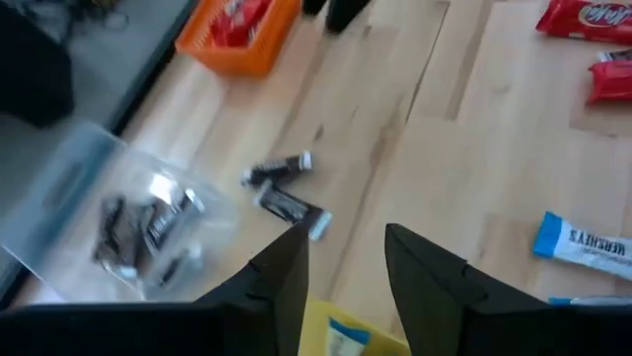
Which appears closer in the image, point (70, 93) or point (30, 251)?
point (30, 251)

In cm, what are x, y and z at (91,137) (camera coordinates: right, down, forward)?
(-24.7, -4.7, 34.5)

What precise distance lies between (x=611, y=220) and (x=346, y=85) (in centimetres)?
26.1

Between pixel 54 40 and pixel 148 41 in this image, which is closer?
pixel 148 41

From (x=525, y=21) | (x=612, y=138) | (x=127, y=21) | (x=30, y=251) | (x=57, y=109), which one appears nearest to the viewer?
(x=612, y=138)

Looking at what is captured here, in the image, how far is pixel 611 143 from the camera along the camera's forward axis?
0.835 feet

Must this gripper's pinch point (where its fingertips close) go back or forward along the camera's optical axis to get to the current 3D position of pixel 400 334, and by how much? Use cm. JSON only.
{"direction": "forward", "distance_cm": 13.6}

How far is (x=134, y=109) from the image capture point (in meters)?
0.44

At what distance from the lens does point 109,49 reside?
2.33 metres

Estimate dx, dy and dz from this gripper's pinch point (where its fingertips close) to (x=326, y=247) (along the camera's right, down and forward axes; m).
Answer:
(-0.003, 0.041, 0.181)

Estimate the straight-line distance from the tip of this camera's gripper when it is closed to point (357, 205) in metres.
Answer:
0.19

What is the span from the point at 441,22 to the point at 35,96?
2.58m

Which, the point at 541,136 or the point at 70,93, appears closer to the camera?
the point at 541,136

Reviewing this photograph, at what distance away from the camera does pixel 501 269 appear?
0.24 metres

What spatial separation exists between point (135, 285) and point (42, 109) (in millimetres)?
2476

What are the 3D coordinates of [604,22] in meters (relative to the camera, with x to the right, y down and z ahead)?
(0.253, -0.140, 0.280)

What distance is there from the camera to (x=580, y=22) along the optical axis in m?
0.29

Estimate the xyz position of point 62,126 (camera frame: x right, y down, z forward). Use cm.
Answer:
(-171.9, -36.9, 212.4)

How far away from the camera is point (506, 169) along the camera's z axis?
0.27 metres

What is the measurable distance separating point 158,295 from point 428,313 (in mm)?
314

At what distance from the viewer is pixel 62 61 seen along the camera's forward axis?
231.4cm

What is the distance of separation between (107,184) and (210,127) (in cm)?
15.6

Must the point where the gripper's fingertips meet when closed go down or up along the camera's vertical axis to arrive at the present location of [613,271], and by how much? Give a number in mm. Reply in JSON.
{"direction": "down", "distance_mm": 41}

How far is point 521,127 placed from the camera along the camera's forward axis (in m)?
0.28

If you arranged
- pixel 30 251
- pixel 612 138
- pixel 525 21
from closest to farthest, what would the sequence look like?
pixel 612 138
pixel 525 21
pixel 30 251

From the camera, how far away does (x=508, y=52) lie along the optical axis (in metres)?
0.31

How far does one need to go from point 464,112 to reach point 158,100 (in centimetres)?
39.2
